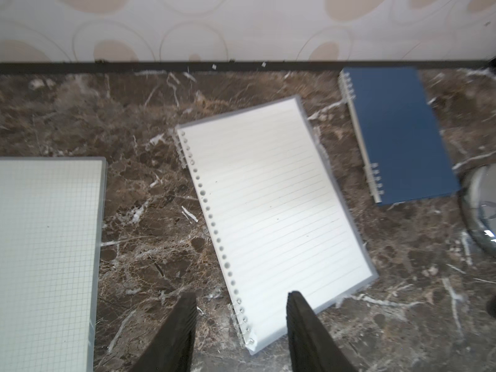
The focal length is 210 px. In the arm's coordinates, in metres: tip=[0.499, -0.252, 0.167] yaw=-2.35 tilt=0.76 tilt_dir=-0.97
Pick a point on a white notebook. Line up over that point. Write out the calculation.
White notebook: pixel (24, 207)
Where the gripper would land: (217, 269)
Gap right in the image ≈ -0.205 m
Gap up in the image ≈ 0.063 m
Image right, in the arm's axes = (cos(yaw), sin(yaw)) = (cos(-2.35), sin(-2.35)) = (-0.703, -0.711)
Image up, in the arm's axes = (-sin(yaw), cos(yaw)) = (0.711, -0.703)
Move = gap right × image right + gap up × image up = -0.205 × (-0.703, -0.711) + 0.063 × (0.711, -0.703) = (0.189, 0.101) m
Goal = tip + move = (0.499, -0.252) + (0.189, 0.101) = (0.688, -0.151) m
Distance to move = √(0.189² + 0.101²) = 0.214 m
Lined up before moving (within 0.02 m)? 0.214 ≥ 0.02, so no
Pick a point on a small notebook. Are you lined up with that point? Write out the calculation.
Small notebook: pixel (287, 241)
Where the gripper would land: (217, 269)
Gap right in the image ≈ 0.089 m
Gap up in the image ≈ 0.031 m
Image right, in the arm's axes = (cos(yaw), sin(yaw)) = (cos(-2.35), sin(-2.35)) = (-0.703, -0.711)
Image up, in the arm's axes = (-sin(yaw), cos(yaw)) = (0.711, -0.703)
Move = gap right × image right + gap up × image up = 0.089 × (-0.703, -0.711) + 0.031 × (0.711, -0.703) = (-0.041, -0.085) m
Goal = tip + move = (0.499, -0.252) + (-0.041, -0.085) = (0.458, -0.337) m
Distance to move = √((-0.041)² + (-0.085)²) = 0.094 m
Lined up (within 0.02 m)? 0.094 ≥ 0.02, so no
